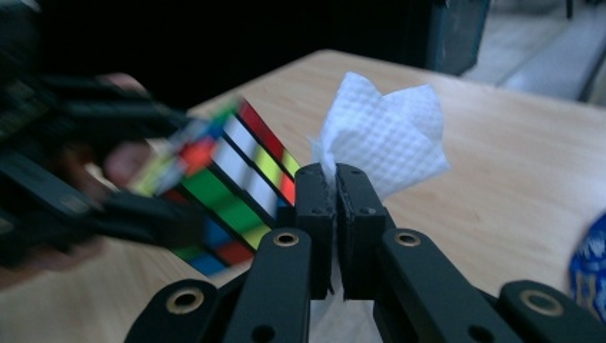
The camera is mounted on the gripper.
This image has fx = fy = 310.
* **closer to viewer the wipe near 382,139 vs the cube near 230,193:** the wipe
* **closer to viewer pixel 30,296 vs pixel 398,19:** pixel 30,296
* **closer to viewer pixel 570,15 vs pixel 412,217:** pixel 412,217
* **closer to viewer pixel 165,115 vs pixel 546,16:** pixel 165,115
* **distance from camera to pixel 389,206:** 283 millimeters
